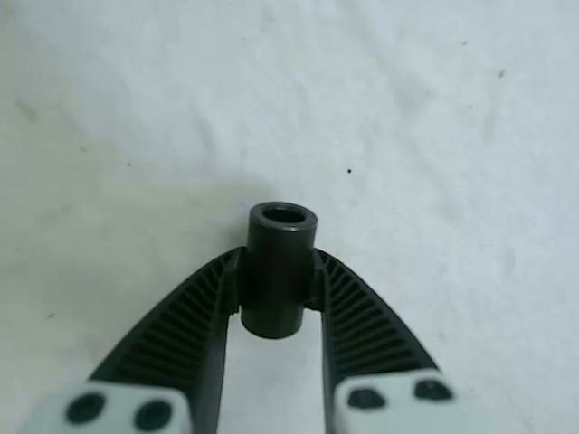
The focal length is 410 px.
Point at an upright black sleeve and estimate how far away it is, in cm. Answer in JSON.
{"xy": [281, 245], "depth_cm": 11.1}
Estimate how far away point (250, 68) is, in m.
0.120
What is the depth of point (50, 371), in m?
0.138
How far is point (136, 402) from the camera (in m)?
0.073
